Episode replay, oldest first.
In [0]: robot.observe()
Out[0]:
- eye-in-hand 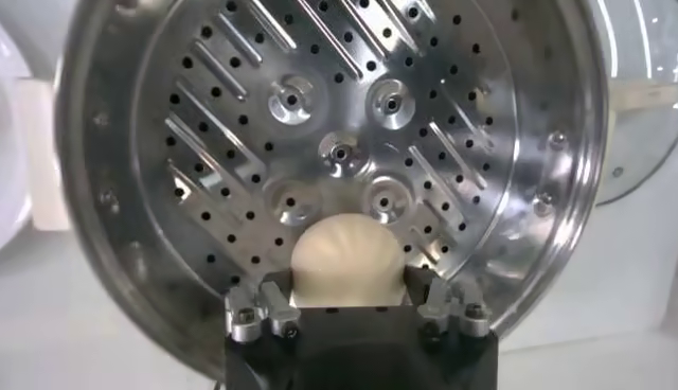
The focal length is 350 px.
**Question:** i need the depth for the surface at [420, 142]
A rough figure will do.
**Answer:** About 266 mm.

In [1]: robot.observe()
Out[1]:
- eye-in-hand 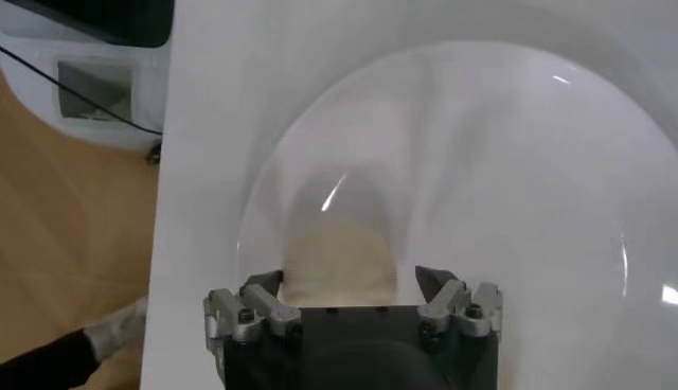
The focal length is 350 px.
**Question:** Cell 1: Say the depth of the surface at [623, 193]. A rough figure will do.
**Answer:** About 242 mm.

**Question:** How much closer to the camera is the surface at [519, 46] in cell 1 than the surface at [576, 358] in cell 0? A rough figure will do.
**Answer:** 334 mm.

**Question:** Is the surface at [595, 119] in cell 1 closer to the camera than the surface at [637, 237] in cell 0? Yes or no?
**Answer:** Yes.

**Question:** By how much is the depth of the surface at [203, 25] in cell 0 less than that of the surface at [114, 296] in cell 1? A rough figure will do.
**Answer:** 820 mm.

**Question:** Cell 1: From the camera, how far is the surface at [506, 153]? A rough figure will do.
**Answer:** About 249 mm.

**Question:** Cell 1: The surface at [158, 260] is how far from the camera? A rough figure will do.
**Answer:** About 263 mm.

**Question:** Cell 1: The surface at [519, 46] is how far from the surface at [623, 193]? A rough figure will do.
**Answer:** About 127 mm.

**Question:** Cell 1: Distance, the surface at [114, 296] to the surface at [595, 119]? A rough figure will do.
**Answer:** About 1224 mm.

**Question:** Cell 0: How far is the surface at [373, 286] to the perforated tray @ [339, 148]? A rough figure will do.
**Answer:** About 101 mm.

